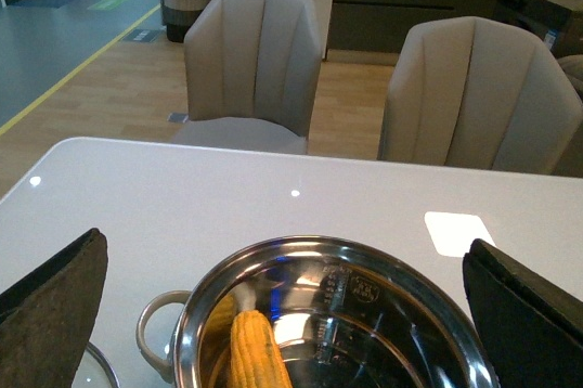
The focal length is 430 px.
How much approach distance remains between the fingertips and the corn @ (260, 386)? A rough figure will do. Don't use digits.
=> eleven centimetres
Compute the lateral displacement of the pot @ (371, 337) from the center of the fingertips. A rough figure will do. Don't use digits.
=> right eleven centimetres
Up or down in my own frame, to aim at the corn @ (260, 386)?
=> down
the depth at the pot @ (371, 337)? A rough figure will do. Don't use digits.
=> forty-one centimetres
